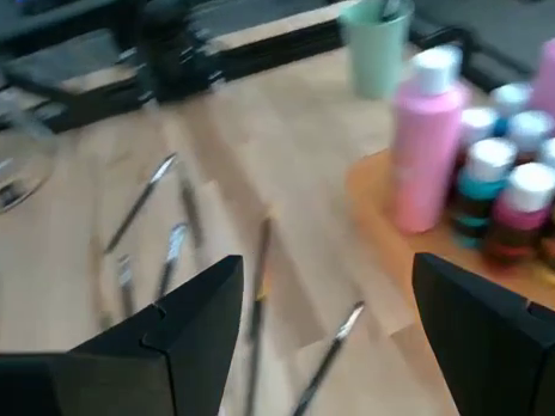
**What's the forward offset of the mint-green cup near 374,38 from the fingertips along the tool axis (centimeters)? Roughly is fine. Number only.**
40

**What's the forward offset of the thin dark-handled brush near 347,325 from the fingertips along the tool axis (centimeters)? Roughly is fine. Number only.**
16

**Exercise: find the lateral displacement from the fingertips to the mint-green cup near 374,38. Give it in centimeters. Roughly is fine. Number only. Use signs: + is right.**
+8

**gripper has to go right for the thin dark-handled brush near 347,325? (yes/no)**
Yes

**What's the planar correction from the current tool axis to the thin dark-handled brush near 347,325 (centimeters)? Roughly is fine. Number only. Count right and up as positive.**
(+3, -15)

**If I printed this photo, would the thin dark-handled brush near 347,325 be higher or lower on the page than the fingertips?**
Lower

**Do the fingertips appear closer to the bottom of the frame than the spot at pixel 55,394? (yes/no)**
No

